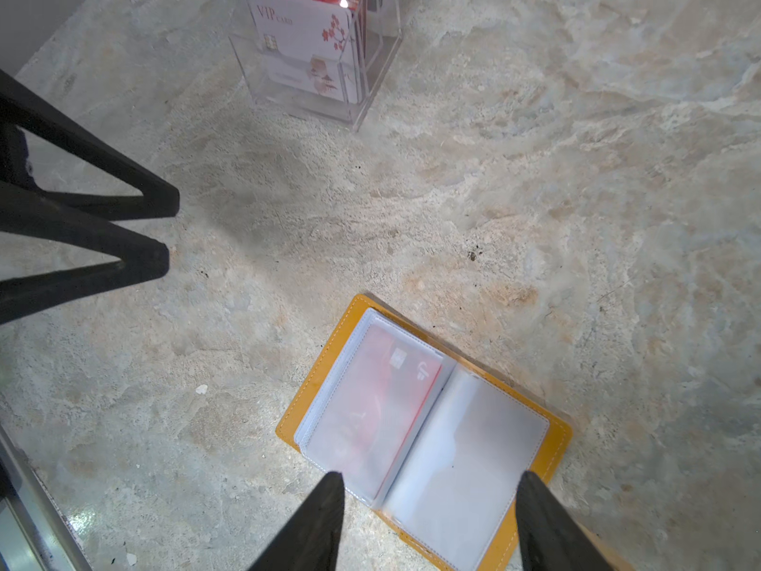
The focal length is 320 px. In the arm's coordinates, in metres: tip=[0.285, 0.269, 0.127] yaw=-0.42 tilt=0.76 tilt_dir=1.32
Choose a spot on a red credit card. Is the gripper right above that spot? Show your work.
Red credit card: at (378, 395)
Where the gripper would land: (448, 448)
Offset right in the picture ~ -0.043 m
Offset up in the picture ~ 0.029 m
Picture right, in the arm's axes = (cos(yaw), sin(yaw)) = (cos(-0.42), sin(-0.42)) = (0.913, -0.408)
Picture up, in the arm's axes = (-sin(yaw), cos(yaw)) = (0.408, 0.913)
Move = offset right * picture right + offset up * picture up = -0.043 * (0.913, -0.408) + 0.029 * (0.408, 0.913) = (-0.027, 0.044) m
Goal = tip + move = (0.285, 0.269) + (-0.027, 0.044) = (0.258, 0.313) m
Length of the move = sqrt((-0.027)**2 + 0.044**2) = 0.052 m
Lined up (within 0.02 m)? 0.052 >= 0.02, so no
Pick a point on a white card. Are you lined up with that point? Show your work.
White card: at (305, 49)
Where the gripper would land: (448, 448)
Offset right in the picture ~ -0.098 m
Offset up in the picture ~ 0.269 m
Picture right, in the arm's axes = (cos(yaw), sin(yaw)) = (cos(-0.42), sin(-0.42)) = (0.913, -0.408)
Picture up, in the arm's axes = (-sin(yaw), cos(yaw)) = (0.408, 0.913)
Move = offset right * picture right + offset up * picture up = -0.098 * (0.913, -0.408) + 0.269 * (0.408, 0.913) = (0.020, 0.286) m
Goal = tip + move = (0.285, 0.269) + (0.020, 0.286) = (0.305, 0.555) m
Length of the move = sqrt(0.020**2 + 0.286**2) = 0.287 m
Lined up (within 0.02 m)? 0.287 >= 0.02, so no
